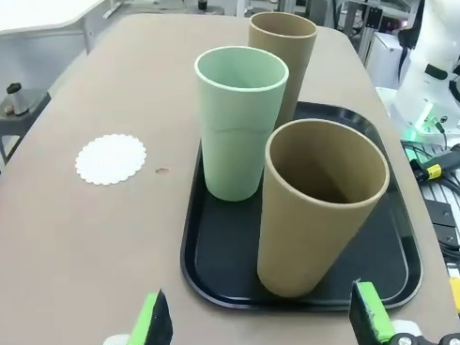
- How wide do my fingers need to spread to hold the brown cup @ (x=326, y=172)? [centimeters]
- 7.3 cm.
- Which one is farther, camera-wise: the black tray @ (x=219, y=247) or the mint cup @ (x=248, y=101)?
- The black tray.
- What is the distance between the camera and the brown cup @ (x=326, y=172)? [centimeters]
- 28.0 cm.
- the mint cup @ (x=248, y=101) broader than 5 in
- No.
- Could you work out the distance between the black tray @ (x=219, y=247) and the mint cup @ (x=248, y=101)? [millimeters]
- 157 mm.
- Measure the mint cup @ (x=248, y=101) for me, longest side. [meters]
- 0.168 m.
